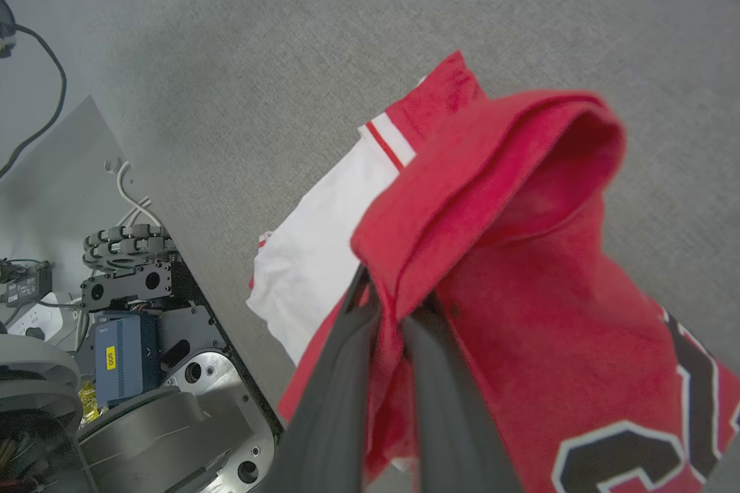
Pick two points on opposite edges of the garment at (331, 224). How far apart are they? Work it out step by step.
True size ≈ 17.5 cm
Endpoints: (265, 319), (449, 56)
Apparent size = sqrt((449 - 265)^2 + (319 - 56)^2) = 321 px
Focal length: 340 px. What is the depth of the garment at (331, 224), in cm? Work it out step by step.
Distance = focal length * true size / apparent size = 340 * 17.5 / 321 = 18.5 cm
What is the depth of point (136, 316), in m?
0.463
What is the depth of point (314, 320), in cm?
18.1
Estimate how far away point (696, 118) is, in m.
0.164
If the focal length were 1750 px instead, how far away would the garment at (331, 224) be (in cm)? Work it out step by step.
Distance = focal length * true size / apparent size = 1750 * 17.5 / 321 = 95.4 cm
